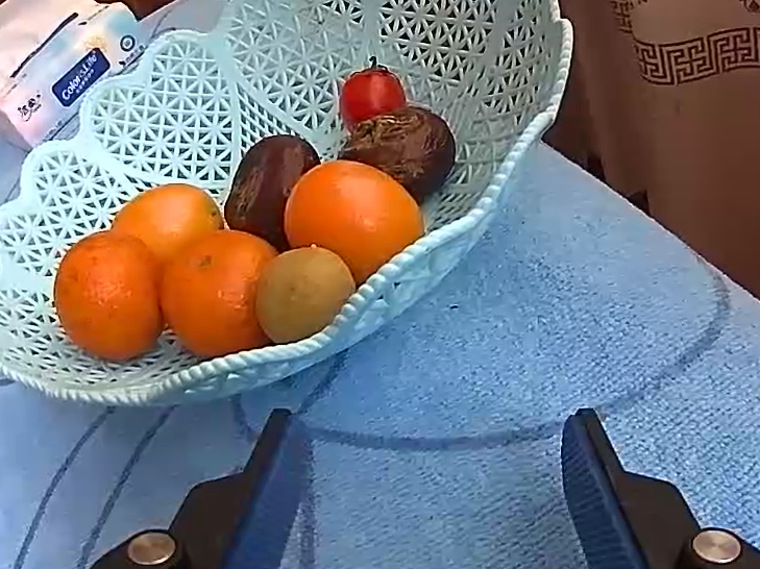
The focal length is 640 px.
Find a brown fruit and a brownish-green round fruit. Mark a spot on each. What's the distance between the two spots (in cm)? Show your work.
Brown fruit: pixel (409, 144), depth ≈ 20.2 cm
Brownish-green round fruit: pixel (304, 290), depth ≈ 15.7 cm
Gap in the image plane ≈ 5.1 cm
Depth gap = 20.2 - 15.7 = 4.5 cm
Straight-line distance = √(gap in the image plane² + depth gap²) = √(5.1² + 4.5²) = 6.8 cm
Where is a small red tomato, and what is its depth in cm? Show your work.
Position in the image: (373, 92)
Edge pixels: (339, 103), (397, 79)
Span in pixels = √((397 - 339)² + (103 - 79)²) = 63 px
True span ≈ 2.4 cm
Distance from the camera = focal length · true span / span in pixels = 640 · 2.4 / 63 = 24.4 cm
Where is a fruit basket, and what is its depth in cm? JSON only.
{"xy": [477, 45], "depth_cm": 22.5}
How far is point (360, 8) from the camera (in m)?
0.26
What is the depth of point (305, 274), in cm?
15.8
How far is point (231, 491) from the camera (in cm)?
9.0
